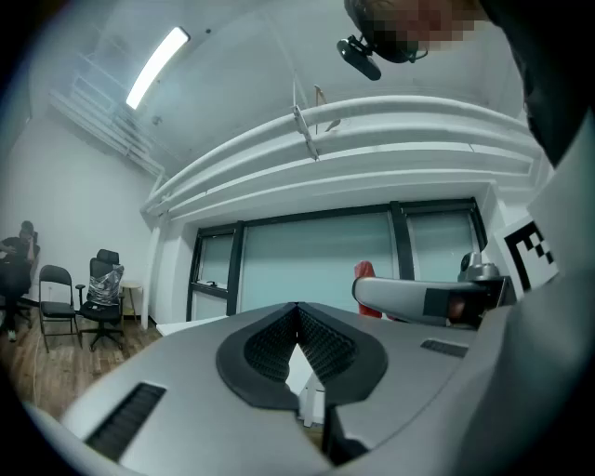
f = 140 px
<question>Guess how far pixel column 177, row 162 is from the lens. Use centimeters. Format: JSON</question>
<answer>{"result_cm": 205.9}</answer>
<question>Ranking pixel column 320, row 171 and pixel column 271, row 290 by distance from the camera, which comes out farther? Format: JSON</question>
<answer>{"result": "pixel column 271, row 290"}</answer>
<question>Depth reading at pixel column 206, row 159? Use centimeters. Format: JSON</question>
<answer>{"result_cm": 93.5}</answer>
<question>How far are pixel column 271, row 290 and pixel column 206, row 159 from each other? Use centimeters. Format: JSON</question>
<answer>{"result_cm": 133.5}</answer>
<question>Could you figure out which of pixel column 318, row 294 and pixel column 231, row 253 is farther away? Format: JSON</question>
<answer>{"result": "pixel column 231, row 253"}</answer>
